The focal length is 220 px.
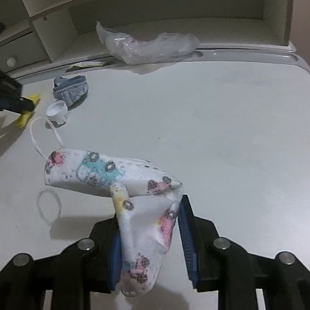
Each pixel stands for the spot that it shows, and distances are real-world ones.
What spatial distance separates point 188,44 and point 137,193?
28.2 centimetres

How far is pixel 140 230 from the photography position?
0.309ft

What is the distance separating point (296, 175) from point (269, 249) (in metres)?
0.08

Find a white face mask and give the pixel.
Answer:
(110, 173)

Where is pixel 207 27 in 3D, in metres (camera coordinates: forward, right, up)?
(0.382, 0.109, 0.262)

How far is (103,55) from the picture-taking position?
0.37 m

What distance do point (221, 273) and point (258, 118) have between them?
0.658ft

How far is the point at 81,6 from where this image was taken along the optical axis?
0.43 m

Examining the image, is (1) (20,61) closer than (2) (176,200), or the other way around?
(2) (176,200)

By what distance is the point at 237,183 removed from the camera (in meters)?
0.19

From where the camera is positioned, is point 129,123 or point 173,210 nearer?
point 173,210

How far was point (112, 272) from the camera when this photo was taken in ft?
0.22

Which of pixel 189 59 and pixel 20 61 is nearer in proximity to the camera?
pixel 189 59

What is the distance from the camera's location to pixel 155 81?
0.29 meters

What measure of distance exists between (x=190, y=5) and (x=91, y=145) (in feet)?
1.28

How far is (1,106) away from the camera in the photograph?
0.25m

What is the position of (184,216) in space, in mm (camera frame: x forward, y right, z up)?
(100, 14, -30)

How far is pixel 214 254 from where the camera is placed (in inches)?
2.95
